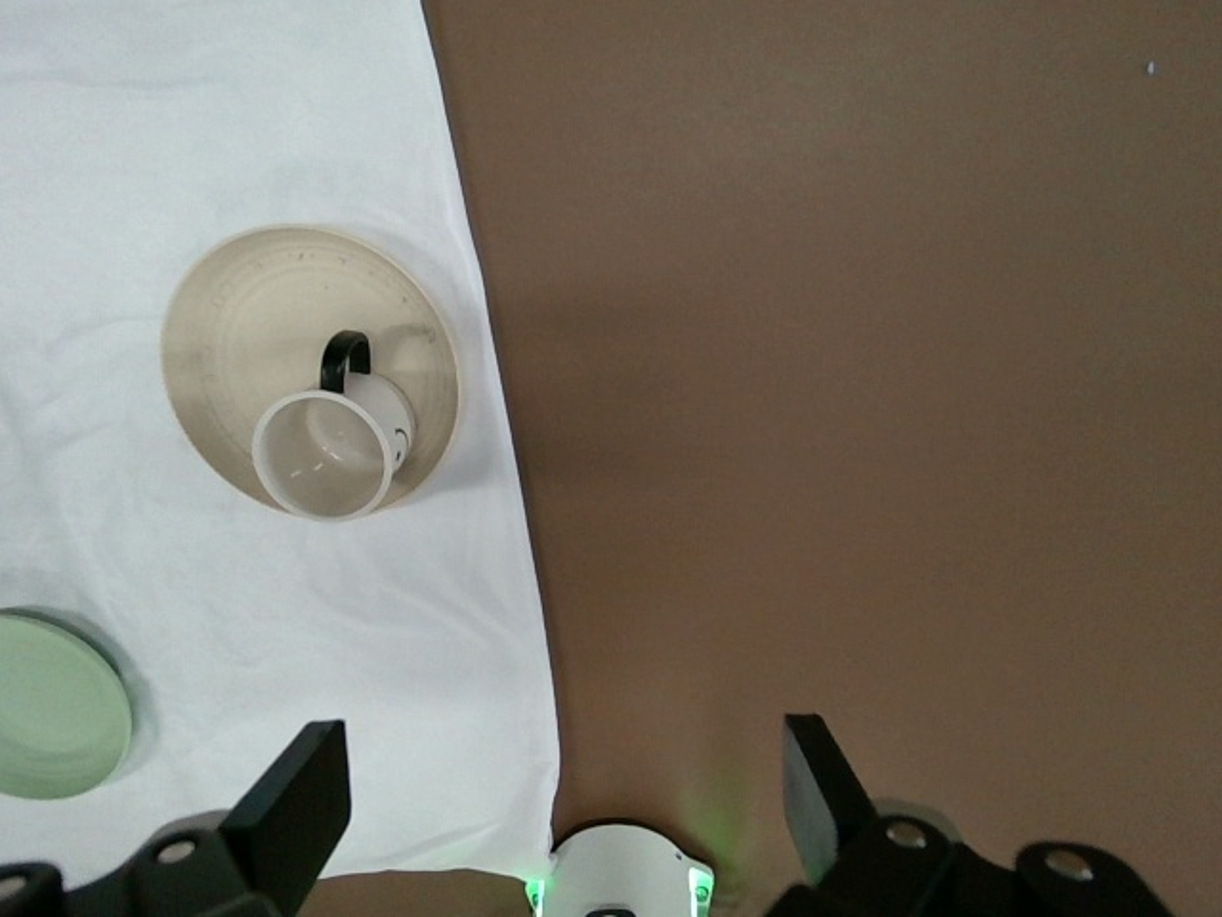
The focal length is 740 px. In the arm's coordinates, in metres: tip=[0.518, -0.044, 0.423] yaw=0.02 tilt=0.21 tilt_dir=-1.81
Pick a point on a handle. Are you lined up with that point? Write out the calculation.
Handle: at (346, 354)
Where the gripper would land: (625, 362)
Error right in the image ≈ -0.193 m
Error up in the image ≈ 0.019 m
Image right, in the arm's axes = (cos(yaw), sin(yaw)) = (cos(0.02), sin(0.02)) = (1.000, 0.020)
Image up, in the arm's axes = (-sin(yaw), cos(yaw)) = (-0.020, 1.000)
Move = error right * image right + error up * image up = -0.193 * (1.000, 0.020) + 0.019 * (-0.020, 1.000) = (-0.193, 0.015) m
Goal = tip + move = (0.518, -0.044) + (-0.193, 0.015) = (0.325, -0.029) m
Length of the move = sqrt((-0.193)^2 + 0.015^2) = 0.194 m
Lined up (within 0.02 m)? 0.194 >= 0.02, so no
